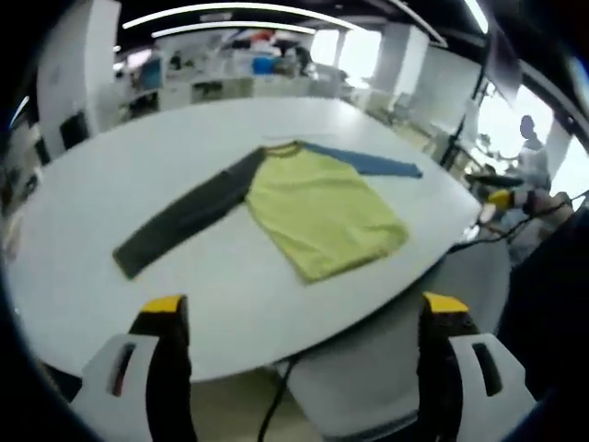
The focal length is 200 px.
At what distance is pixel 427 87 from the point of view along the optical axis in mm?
3381

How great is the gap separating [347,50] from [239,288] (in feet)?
24.474

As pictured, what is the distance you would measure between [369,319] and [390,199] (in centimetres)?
32.6

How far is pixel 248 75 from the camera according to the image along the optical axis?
6.214 feet

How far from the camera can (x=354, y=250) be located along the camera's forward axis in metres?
0.338

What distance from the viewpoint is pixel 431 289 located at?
306 mm

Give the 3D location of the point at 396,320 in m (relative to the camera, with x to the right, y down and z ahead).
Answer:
(0.154, 0.172, 0.261)

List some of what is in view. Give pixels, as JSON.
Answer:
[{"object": "large white table", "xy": [138, 305]}]

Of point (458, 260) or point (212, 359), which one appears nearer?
point (212, 359)

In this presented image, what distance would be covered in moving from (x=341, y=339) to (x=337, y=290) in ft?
0.260

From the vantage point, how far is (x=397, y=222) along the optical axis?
406 millimetres

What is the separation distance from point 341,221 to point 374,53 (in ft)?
20.449

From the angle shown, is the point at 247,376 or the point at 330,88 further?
the point at 330,88

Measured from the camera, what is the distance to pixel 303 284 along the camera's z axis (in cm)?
28.7

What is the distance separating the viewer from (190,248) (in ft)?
0.958

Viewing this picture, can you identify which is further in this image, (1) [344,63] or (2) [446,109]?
(1) [344,63]

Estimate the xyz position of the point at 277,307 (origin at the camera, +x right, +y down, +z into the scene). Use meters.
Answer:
(-0.035, 0.130, 0.256)

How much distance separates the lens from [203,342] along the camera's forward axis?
7.78 inches
